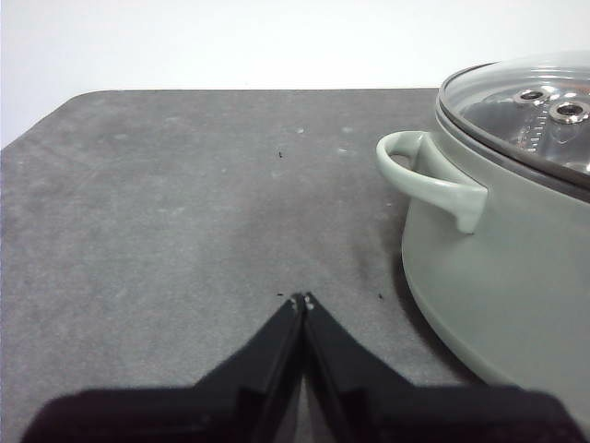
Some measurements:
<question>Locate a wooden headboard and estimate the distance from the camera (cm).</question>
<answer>not in the image</answer>
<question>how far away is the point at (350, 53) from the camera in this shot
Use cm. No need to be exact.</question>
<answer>70 centimeters</answer>
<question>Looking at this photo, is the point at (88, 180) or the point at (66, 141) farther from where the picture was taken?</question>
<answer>the point at (66, 141)</answer>
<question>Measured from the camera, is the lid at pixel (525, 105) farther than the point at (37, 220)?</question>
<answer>nope</answer>
